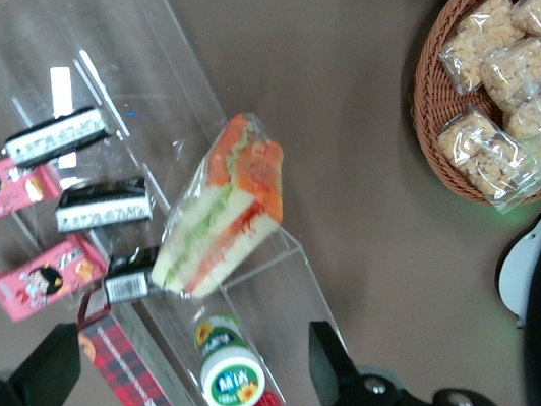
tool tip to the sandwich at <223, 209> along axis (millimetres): 71
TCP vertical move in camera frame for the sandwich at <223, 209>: up
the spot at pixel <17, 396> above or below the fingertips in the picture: below
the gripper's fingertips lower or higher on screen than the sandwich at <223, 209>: lower
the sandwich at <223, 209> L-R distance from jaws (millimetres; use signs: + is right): 10
